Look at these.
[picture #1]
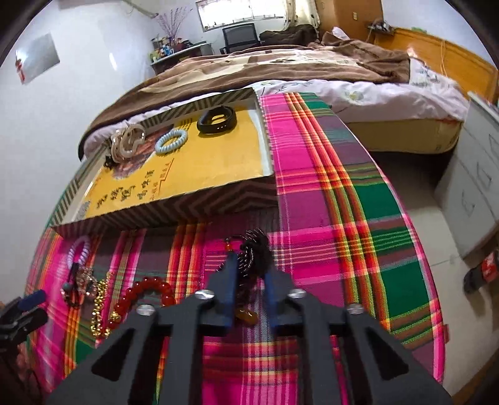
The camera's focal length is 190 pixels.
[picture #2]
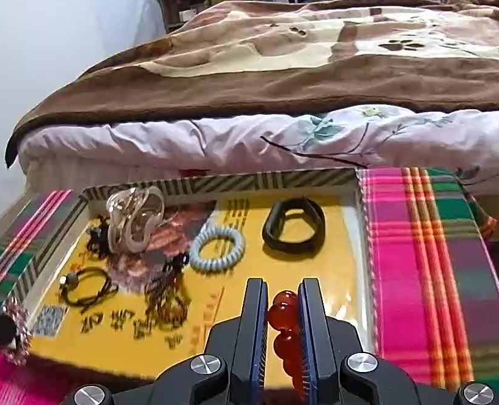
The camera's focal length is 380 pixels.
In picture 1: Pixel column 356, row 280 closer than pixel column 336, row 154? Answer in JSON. {"result": true}
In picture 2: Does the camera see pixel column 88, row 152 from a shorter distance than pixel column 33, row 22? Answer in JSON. {"result": true}
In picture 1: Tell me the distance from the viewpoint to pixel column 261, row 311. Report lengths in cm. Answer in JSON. {"result_cm": 10.7}
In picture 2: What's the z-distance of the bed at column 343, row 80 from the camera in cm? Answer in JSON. {"result_cm": 79.4}
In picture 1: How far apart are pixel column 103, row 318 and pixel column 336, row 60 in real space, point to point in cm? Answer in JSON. {"result_cm": 132.2}
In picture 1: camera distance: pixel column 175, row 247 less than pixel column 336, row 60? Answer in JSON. {"result": true}
